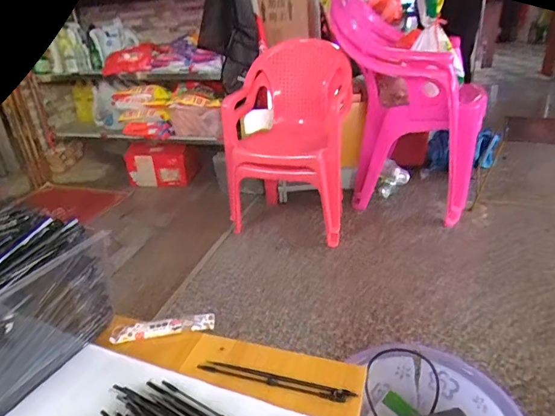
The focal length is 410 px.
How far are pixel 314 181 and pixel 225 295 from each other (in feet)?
1.762

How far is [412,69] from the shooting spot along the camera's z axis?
161.9 centimetres

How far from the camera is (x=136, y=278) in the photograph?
1.585 metres

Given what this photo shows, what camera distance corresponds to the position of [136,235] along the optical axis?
6.119 feet

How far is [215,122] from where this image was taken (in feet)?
6.736

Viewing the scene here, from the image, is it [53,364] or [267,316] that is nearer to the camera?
[53,364]

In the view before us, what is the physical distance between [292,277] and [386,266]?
351mm

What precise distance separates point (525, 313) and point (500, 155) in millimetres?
1243

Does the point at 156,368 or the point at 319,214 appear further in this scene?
the point at 319,214

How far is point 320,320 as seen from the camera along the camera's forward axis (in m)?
1.282

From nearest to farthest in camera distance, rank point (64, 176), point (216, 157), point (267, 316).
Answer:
point (267, 316) → point (216, 157) → point (64, 176)

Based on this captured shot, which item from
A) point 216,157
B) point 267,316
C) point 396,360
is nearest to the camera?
point 396,360

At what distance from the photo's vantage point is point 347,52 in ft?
5.781

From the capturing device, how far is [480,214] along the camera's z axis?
1831mm

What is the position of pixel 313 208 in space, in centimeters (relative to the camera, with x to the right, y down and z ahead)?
(18.8, 0.2, 212.5)

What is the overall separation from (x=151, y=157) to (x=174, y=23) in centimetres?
93.7

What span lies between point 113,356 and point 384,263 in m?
1.192

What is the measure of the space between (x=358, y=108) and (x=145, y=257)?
1258 millimetres

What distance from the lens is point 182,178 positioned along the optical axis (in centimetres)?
238.1

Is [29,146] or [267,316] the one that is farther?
[29,146]

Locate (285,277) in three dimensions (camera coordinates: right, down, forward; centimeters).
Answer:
(2.7, 24.6, 146.9)

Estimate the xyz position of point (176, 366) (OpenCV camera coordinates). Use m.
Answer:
(-0.121, 0.190, 0.492)

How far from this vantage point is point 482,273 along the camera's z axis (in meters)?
1.400
